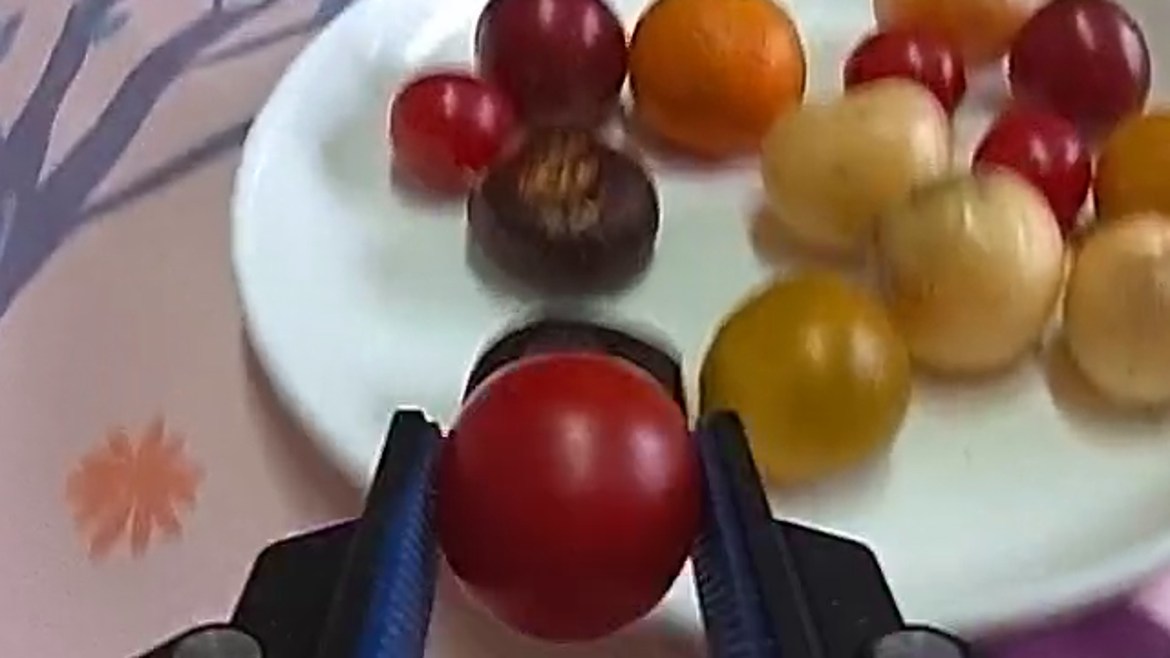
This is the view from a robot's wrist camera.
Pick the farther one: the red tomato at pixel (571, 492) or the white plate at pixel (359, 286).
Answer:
white plate
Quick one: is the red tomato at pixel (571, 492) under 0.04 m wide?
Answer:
yes
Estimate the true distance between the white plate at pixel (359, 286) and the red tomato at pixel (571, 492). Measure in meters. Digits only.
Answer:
0.148
